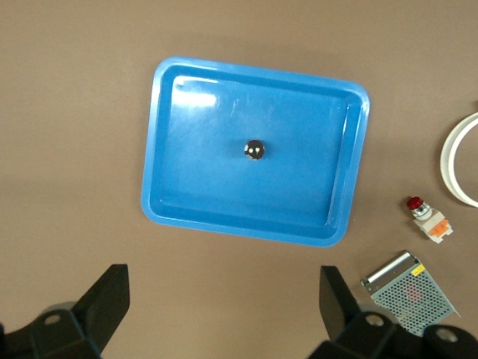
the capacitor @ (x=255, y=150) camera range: 48.4 centimetres
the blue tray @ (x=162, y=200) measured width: 33.4 centimetres
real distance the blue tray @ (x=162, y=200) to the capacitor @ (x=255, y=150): 18.5 centimetres
